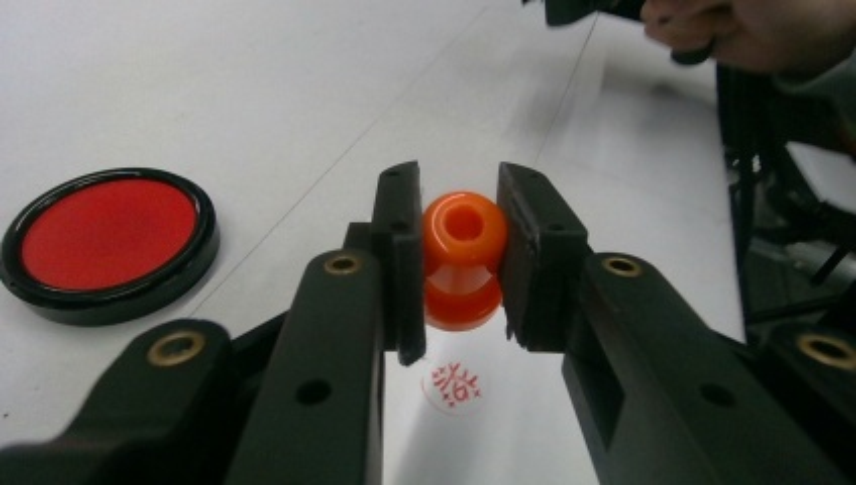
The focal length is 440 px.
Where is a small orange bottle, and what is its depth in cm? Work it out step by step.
Position in the image: (465, 229)
Opposite edges: (464, 192), (464, 328)
Size in the image = 328 − 192 = 136 px
Real size ≈ 3.1 cm
Depth = focal length × real size / size in the image = 440 × 3.1 / 136 = 10.0 cm
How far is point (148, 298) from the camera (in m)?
0.149
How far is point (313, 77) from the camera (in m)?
0.271
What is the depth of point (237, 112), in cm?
23.7
